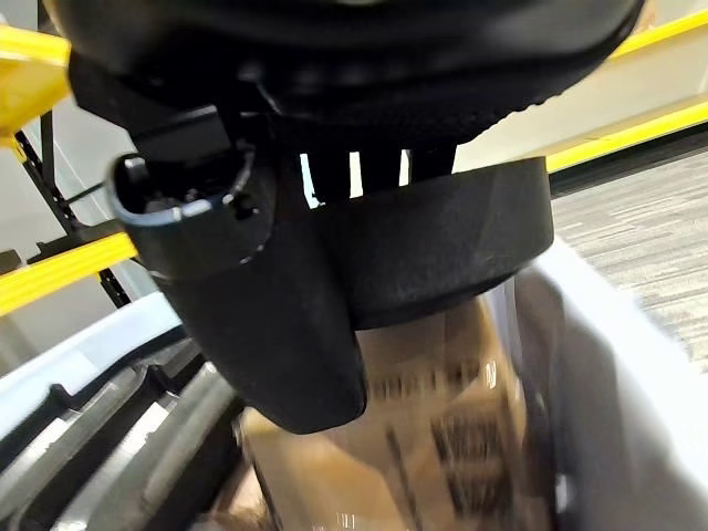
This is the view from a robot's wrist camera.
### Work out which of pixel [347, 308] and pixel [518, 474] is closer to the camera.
pixel [347, 308]

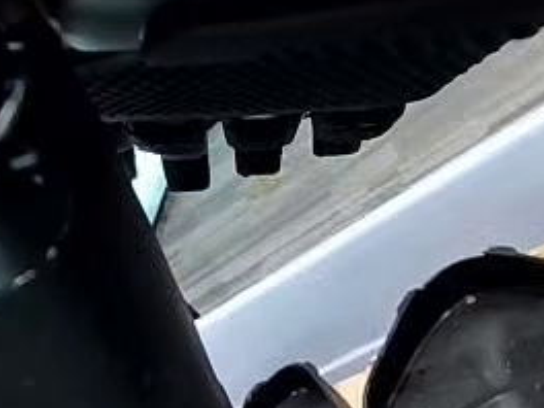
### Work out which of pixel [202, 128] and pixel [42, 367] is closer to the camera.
pixel [42, 367]

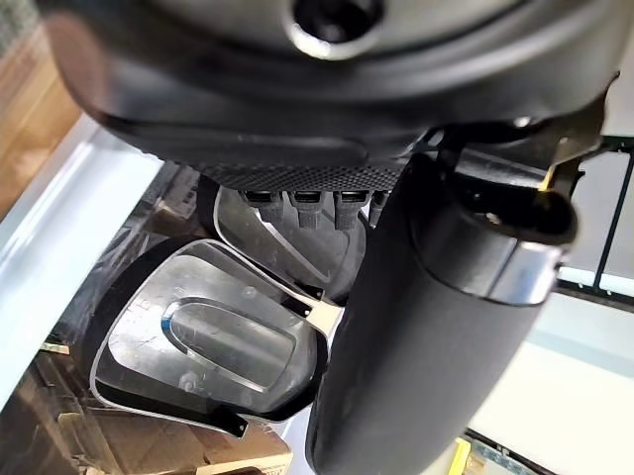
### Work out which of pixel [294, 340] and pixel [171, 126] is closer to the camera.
pixel [171, 126]

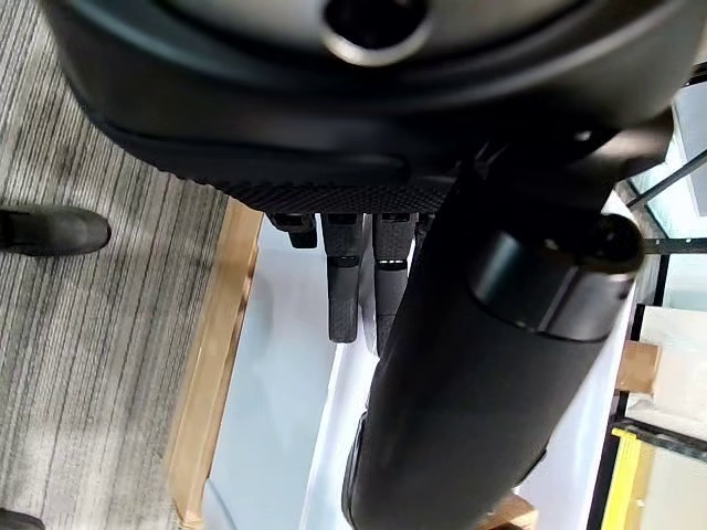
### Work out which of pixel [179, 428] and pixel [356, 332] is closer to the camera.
pixel [356, 332]

